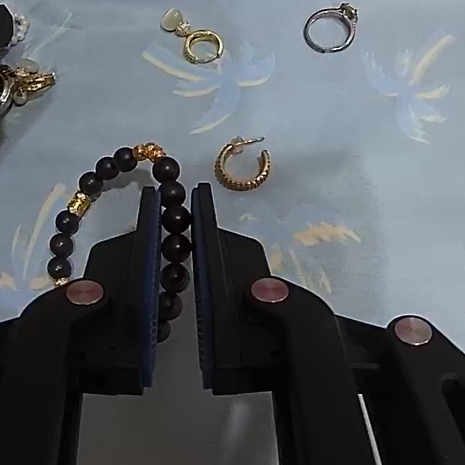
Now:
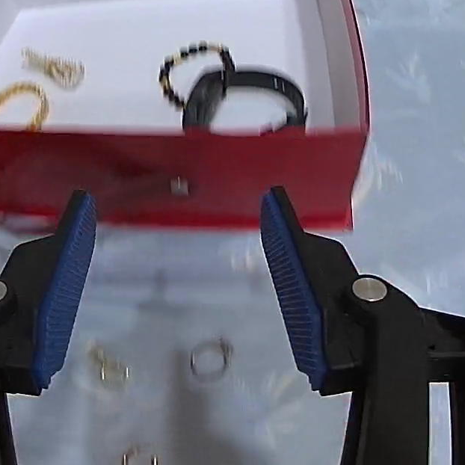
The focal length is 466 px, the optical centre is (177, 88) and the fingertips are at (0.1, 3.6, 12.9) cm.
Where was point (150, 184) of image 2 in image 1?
out of view
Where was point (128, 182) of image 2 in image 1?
out of view
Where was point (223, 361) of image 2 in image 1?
[346, 32]
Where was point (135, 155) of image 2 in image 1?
out of view
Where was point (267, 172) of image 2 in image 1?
out of view
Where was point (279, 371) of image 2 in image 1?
[414, 53]
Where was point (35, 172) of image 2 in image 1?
out of view
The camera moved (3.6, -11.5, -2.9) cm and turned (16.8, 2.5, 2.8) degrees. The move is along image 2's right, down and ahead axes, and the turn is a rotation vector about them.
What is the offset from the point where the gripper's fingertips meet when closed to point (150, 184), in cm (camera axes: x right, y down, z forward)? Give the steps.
Match in image 1: out of view, so can't triangulate
Depth ≈ 24.6 cm
Right of the camera ≈ -1.5 cm
Down from the camera ≈ 5.2 cm
Offset = (right, down, depth) − fingertips = (-1.5, 5.2, 24.6) − (0.1, 3.6, 12.9) = (-1.6, 1.6, 11.7) cm
If I closed now, would that point be between the fingertips? no
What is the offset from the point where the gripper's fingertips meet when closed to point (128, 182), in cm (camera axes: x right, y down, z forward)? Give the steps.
Match in image 1: out of view, so can't triangulate
Depth ≈ 24.4 cm
Right of the camera = (x − centre x) × depth ÷ focal length = (128 − 177) × 24.4 ÷ 466 = -2.6 cm
Down from the camera = (y − centre y) × depth ÷ focal length = (182 − 88) × 24.4 ÷ 466 = 4.9 cm
Offset = (right, down, depth) − fingertips = (-2.6, 4.9, 24.4) − (0.1, 3.6, 12.9) = (-2.7, 1.3, 11.5) cm
If I closed now, would that point be between the fingertips? no
